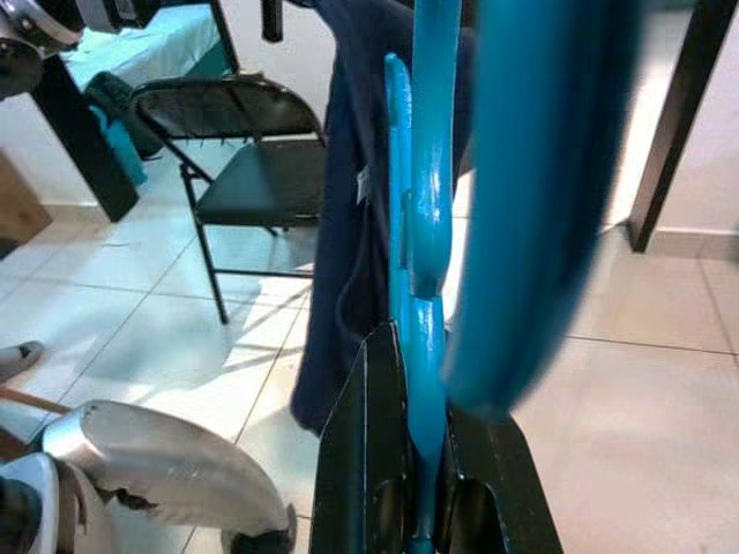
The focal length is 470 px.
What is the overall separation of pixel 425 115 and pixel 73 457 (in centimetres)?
46.6

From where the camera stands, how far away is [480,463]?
0.219ft

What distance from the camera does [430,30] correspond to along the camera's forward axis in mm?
72

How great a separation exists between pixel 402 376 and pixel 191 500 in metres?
0.519

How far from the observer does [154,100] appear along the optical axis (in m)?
0.979

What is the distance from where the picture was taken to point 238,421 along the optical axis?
1.150 m

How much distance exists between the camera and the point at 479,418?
2.76 inches

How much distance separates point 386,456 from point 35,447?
478 millimetres

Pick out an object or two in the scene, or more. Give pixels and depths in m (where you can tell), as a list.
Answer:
- hanger (420, 172)
- folding chair (255, 127): 0.997 m
- garment (352, 218)

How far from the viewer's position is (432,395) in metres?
0.068

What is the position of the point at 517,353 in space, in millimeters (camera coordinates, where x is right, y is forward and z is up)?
(21, 63, -11)

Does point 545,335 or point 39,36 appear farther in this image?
point 39,36

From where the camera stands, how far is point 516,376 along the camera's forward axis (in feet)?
0.213

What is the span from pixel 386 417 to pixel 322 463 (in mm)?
12

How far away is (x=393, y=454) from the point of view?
6.7 cm

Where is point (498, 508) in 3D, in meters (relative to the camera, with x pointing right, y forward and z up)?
(0.018, 0.063, -0.032)

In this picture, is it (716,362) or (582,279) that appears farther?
(716,362)

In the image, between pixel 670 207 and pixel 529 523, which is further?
pixel 670 207
